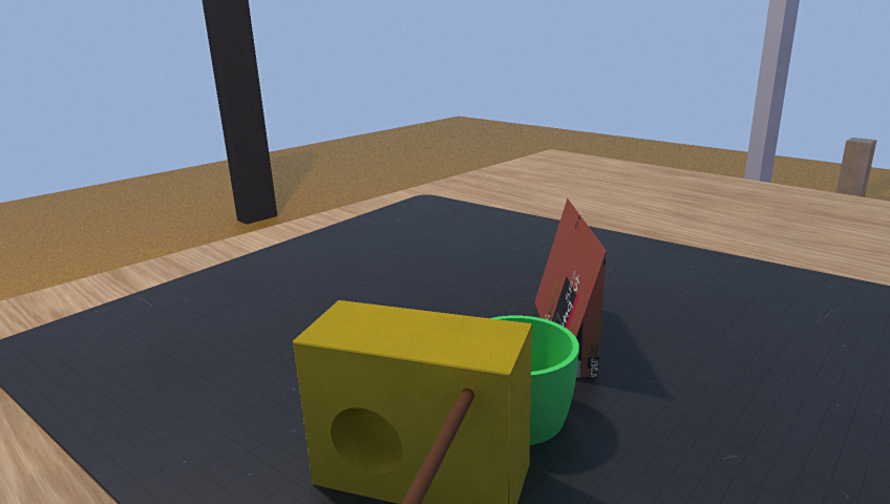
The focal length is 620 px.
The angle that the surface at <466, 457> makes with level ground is 90 deg.
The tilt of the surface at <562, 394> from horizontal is 85 deg.
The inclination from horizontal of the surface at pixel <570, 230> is 75 deg.
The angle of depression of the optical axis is 21 deg.
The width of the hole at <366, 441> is 3.0 centimeters.
